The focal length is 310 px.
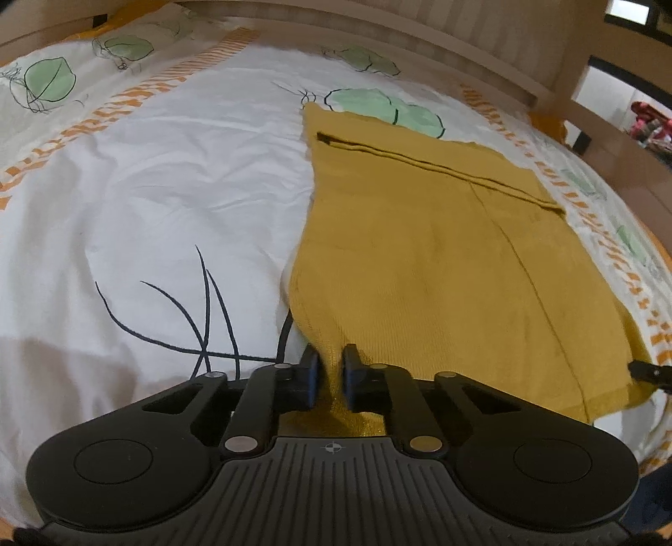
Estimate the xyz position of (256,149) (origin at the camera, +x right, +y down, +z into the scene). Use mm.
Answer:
(-79, -140, 301)

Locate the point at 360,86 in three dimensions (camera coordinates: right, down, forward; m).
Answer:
(0.069, -0.467, 0.641)

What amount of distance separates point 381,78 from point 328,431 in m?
0.93

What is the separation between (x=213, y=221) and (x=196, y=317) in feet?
0.26

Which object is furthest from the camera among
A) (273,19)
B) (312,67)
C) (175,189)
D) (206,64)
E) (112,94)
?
(273,19)

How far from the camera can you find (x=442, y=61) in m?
1.06

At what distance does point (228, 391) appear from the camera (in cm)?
8.9

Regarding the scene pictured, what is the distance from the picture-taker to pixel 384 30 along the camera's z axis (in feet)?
3.19

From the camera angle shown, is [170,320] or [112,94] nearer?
[170,320]

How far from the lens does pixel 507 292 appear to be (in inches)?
9.19

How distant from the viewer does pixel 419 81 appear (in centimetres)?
90.2

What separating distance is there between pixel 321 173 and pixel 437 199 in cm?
12.7

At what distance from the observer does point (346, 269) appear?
0.20 m

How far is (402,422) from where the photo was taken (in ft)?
0.23

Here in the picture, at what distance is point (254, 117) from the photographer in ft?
1.21

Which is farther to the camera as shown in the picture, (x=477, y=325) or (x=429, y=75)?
(x=429, y=75)

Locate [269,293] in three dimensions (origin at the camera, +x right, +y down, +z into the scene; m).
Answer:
(-0.035, 0.006, 0.173)

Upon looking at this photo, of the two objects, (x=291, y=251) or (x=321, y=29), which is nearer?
(x=291, y=251)

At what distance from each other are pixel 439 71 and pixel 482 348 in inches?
51.44

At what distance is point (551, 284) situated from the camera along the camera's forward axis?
0.26 m

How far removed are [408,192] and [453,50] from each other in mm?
1211

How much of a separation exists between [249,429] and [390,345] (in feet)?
0.39

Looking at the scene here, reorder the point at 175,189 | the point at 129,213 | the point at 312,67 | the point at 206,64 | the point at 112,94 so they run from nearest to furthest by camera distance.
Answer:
the point at 129,213
the point at 175,189
the point at 112,94
the point at 206,64
the point at 312,67
